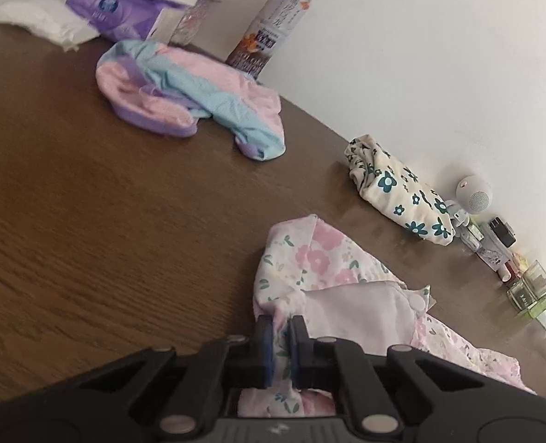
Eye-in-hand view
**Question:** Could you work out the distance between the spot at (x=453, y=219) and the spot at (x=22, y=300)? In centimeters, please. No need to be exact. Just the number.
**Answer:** 76

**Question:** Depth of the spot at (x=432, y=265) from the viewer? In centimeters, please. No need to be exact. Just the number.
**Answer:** 43

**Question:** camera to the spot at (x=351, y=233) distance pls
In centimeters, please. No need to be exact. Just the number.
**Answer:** 34

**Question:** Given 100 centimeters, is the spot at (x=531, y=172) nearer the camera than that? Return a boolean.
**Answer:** True

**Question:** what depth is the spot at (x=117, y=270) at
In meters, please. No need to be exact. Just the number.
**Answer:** 0.15

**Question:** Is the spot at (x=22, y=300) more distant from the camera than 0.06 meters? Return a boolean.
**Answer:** True

